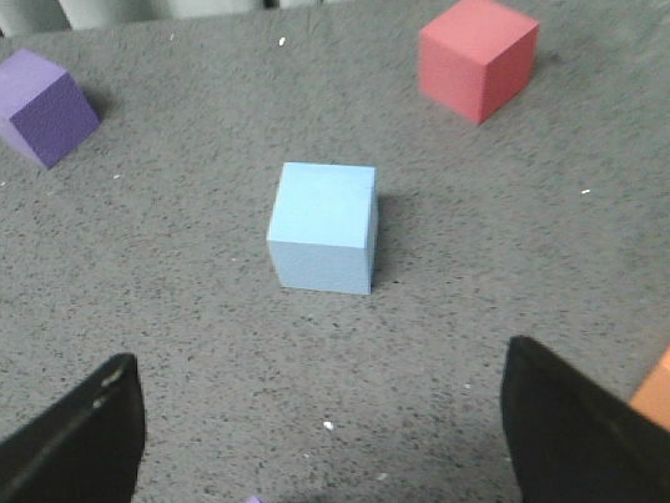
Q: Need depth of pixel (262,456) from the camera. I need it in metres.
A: Around 0.357 m
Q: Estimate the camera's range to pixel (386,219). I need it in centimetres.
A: Around 43.6 cm
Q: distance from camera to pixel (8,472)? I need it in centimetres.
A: Around 7.6 cm
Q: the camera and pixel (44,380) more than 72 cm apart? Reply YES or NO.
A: NO
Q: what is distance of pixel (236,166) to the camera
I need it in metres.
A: Around 0.477 m
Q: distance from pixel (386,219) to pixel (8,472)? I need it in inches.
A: Around 14.6 in
